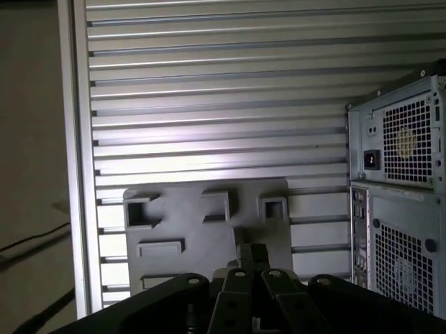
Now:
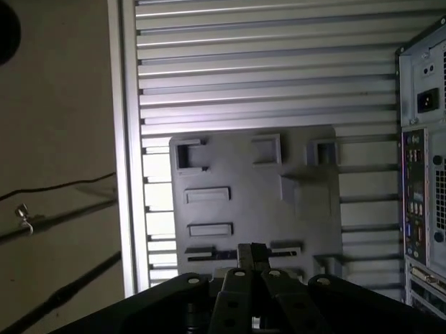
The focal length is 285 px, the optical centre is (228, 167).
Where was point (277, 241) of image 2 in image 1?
hidden
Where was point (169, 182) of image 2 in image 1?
[123, 232]
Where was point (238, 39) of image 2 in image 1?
[192, 91]
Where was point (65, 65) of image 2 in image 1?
[41, 81]
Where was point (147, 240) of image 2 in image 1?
[102, 291]
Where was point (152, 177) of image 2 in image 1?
[106, 227]
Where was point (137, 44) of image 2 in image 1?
[91, 96]
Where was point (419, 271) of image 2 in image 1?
hidden
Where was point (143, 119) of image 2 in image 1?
[98, 170]
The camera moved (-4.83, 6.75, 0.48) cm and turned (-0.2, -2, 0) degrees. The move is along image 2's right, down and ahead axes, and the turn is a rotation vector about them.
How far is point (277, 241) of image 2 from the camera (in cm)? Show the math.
In image 1: hidden, so can't triangulate
Depth ~ 37.0 cm
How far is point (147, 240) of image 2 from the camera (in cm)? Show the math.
In image 1: (102, 291)
Lens distortion: small
Corrected for the turn = (102, 291) rotated by (0.2, 2, 0) degrees = (114, 288)
Parallax in y = 288 - 240 = 48 px
Pixels from centre = 288 - 167 = 121 px
Depth = (focal length * move down - pixels from centre * move ahead) / parallax = (285 * 6.75 - 121 * 0.48) / 48 = (1923.75 - 58.08) / 48 = 1865.67 / 48 = 38.9 cm
